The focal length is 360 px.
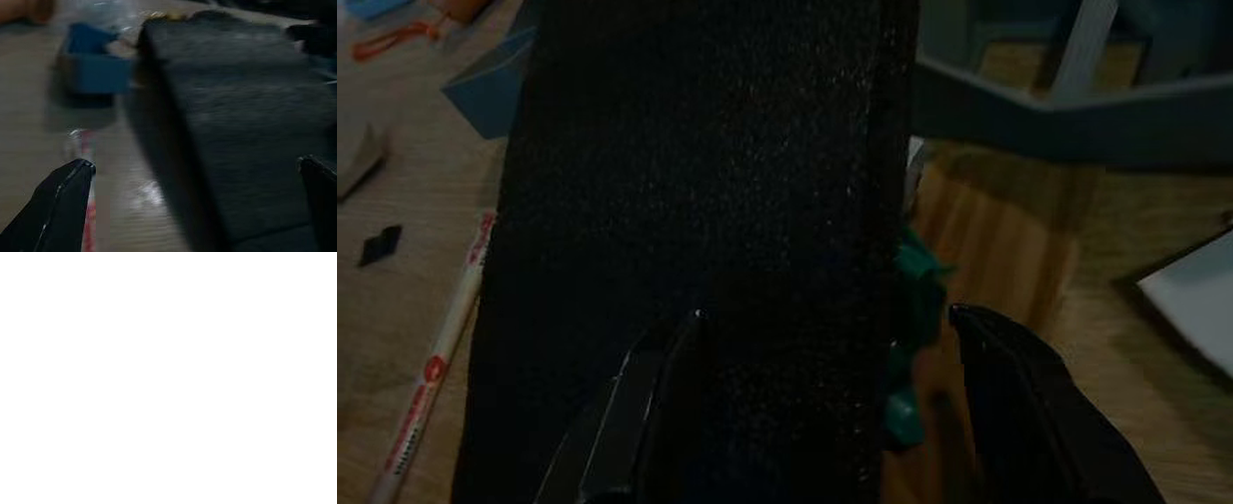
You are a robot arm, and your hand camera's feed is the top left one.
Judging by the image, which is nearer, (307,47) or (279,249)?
(279,249)

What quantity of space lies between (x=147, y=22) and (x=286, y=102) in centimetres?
15.4

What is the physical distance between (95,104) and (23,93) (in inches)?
2.30

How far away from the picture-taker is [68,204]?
87mm

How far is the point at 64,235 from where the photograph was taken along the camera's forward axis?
82 mm

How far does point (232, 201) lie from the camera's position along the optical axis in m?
0.214

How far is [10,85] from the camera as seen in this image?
0.297 m

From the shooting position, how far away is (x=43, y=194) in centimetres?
8.3

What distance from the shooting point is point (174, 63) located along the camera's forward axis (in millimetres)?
301

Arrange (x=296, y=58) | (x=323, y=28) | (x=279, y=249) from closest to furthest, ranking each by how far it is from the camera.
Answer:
(x=279, y=249) → (x=296, y=58) → (x=323, y=28)

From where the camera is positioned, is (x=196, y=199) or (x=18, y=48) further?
(x=18, y=48)

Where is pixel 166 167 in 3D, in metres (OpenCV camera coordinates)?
(-0.002, 0.030, 0.261)

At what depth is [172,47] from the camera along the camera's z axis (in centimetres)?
31.8

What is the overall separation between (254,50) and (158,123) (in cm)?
11.6

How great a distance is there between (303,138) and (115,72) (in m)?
0.150

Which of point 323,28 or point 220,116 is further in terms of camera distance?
point 323,28

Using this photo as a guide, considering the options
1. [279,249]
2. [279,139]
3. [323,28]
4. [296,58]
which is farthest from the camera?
[323,28]

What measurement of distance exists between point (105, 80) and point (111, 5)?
0.162m

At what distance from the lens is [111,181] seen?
236 mm

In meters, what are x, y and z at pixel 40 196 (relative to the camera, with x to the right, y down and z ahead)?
(-0.029, 0.016, 0.083)

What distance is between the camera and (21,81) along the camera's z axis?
0.999 feet

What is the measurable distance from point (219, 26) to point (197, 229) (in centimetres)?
21.3

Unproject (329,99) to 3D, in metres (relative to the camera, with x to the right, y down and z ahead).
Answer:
(0.135, -0.022, 0.302)
